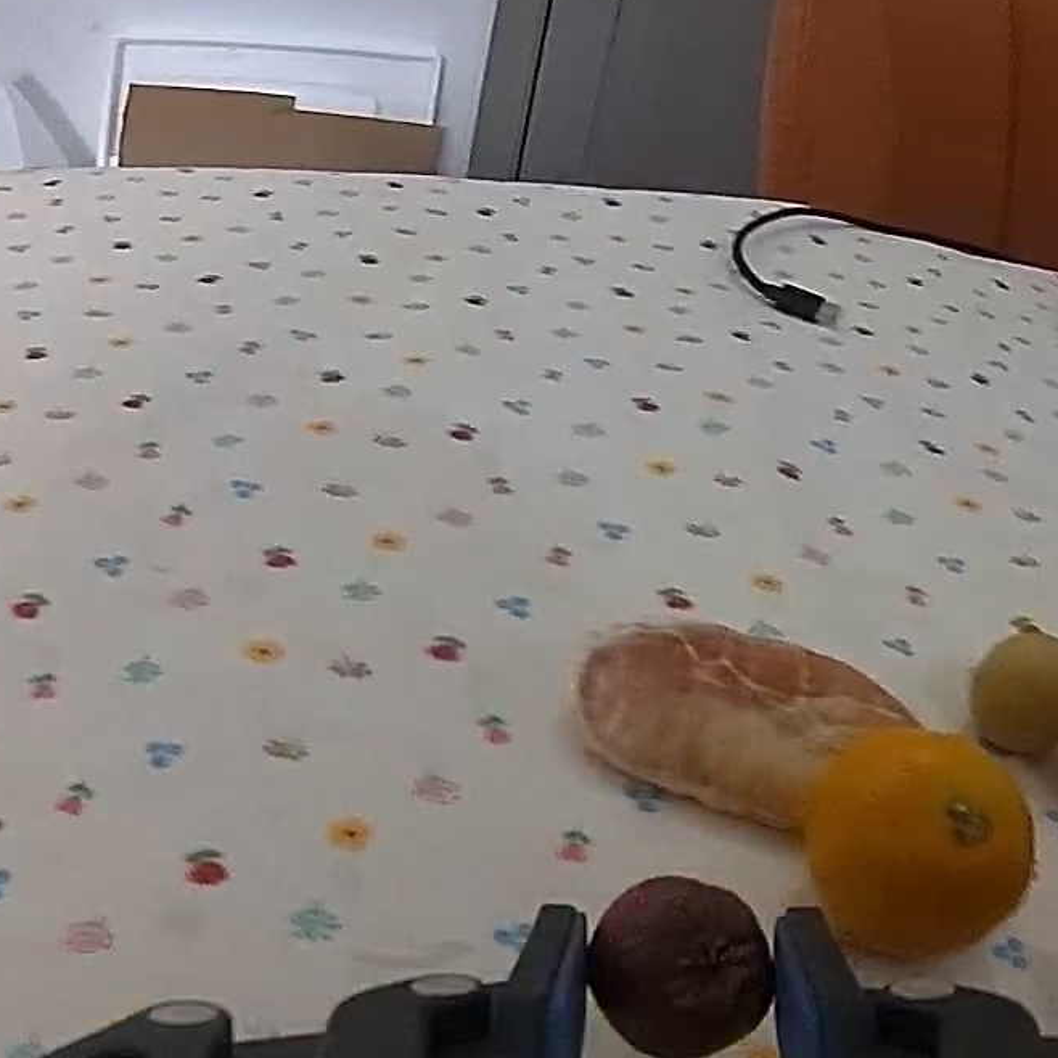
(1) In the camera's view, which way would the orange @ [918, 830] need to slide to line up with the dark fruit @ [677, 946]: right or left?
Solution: left
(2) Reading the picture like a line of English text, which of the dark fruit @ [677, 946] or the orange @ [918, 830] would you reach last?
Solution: the orange
